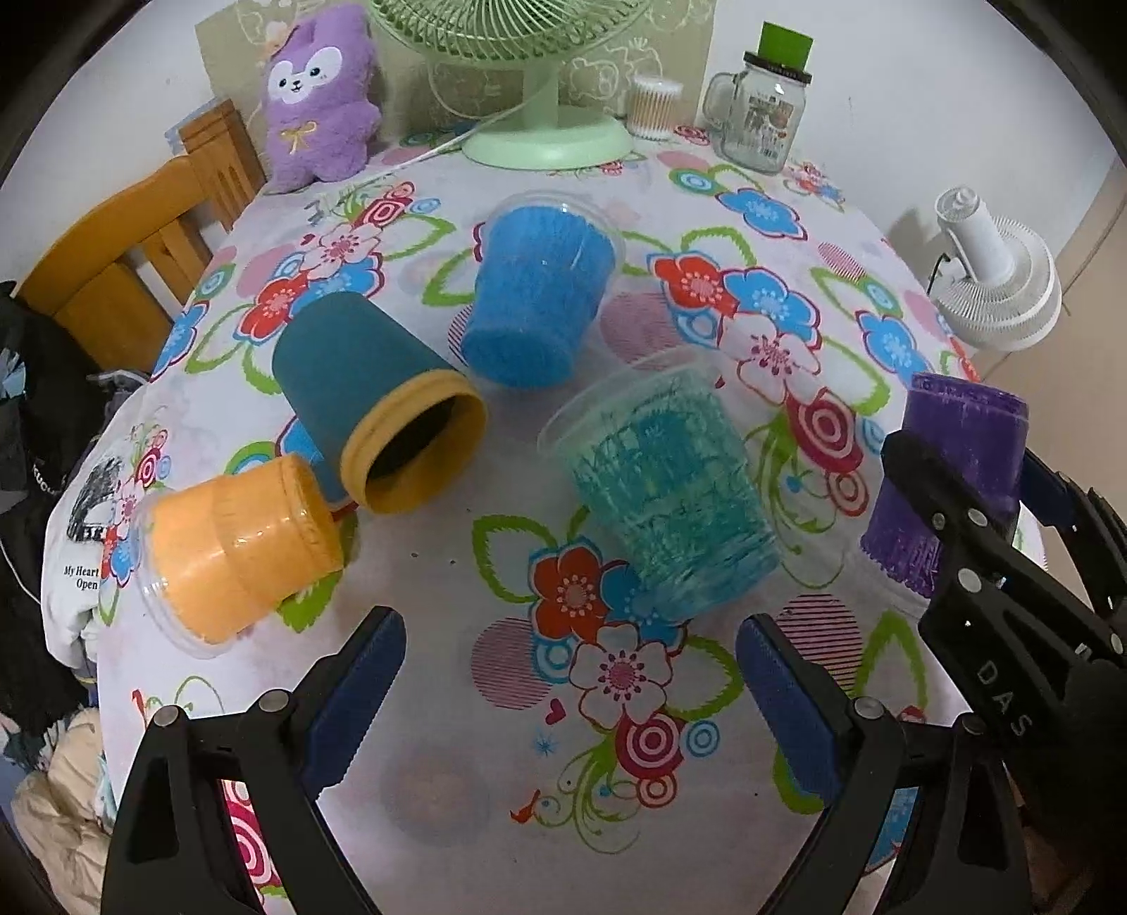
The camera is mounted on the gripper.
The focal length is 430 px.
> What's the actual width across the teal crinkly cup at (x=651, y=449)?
Approx. 55 mm.
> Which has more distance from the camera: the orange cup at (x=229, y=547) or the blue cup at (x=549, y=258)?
The blue cup.
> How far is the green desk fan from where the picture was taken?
Approx. 311 mm.
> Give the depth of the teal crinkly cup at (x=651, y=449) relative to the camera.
Approx. 131 mm.
